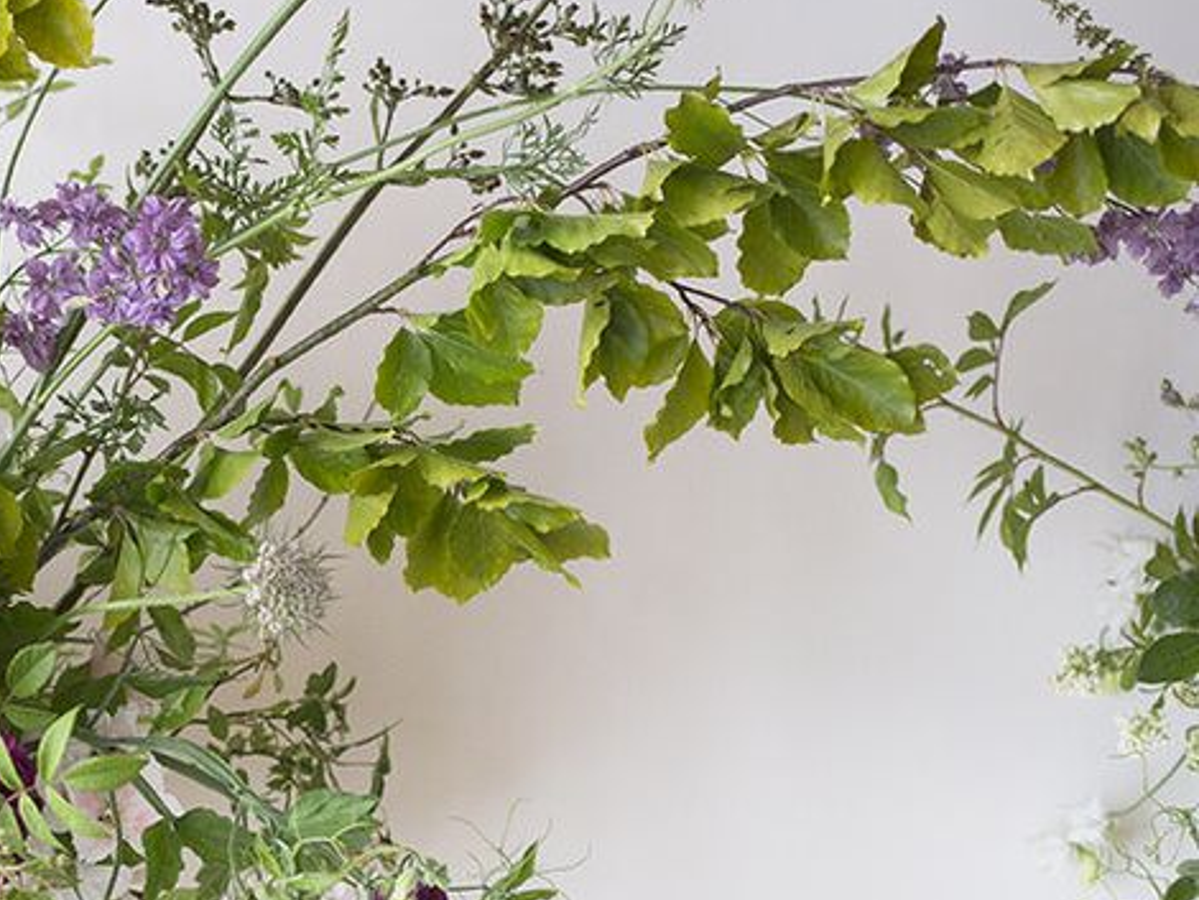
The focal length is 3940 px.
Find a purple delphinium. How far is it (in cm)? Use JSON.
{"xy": [103, 263], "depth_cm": 194.8}
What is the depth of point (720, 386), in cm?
189.9
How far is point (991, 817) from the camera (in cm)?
238.3
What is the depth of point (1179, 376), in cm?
236.9
